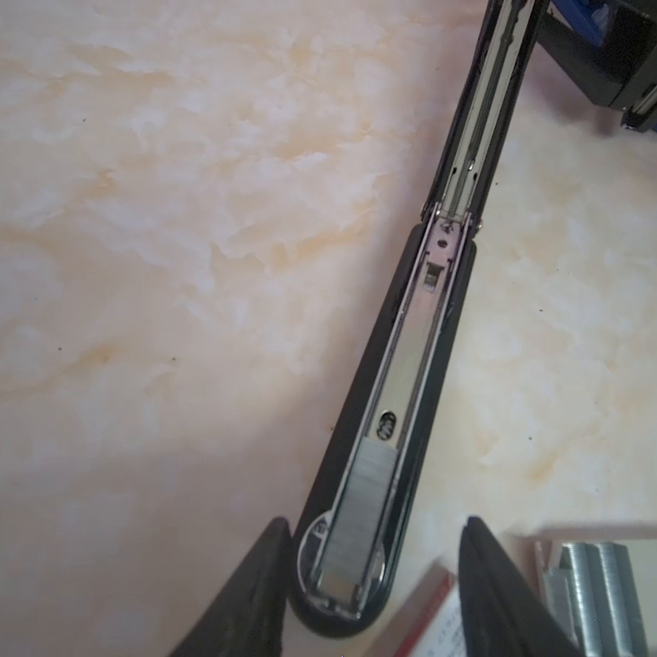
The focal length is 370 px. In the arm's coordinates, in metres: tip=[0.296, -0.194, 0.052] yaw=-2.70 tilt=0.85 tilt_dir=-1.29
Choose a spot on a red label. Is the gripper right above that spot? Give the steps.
Red label: pixel (427, 618)
Going straight down, the gripper lands at: (349, 522)
Gap right in the image ~ 0.027 m
Gap up in the image ~ -0.028 m
Image right, in the arm's axes = (cos(yaw), sin(yaw)) = (cos(-2.70), sin(-2.70)) = (-0.904, -0.427)
Image up, in the arm's axes = (-sin(yaw), cos(yaw)) = (0.427, -0.904)
Move = gap right * image right + gap up * image up = 0.027 * (-0.904, -0.427) + (-0.028) * (0.427, -0.904) = (-0.036, 0.014) m
Target = tip + move = (0.296, -0.194) + (-0.036, 0.014) = (0.260, -0.180) m
Length of the move = sqrt((-0.036)**2 + 0.014**2) = 0.039 m
Lined up (within 0.02 m)? 0.039 >= 0.02, so no
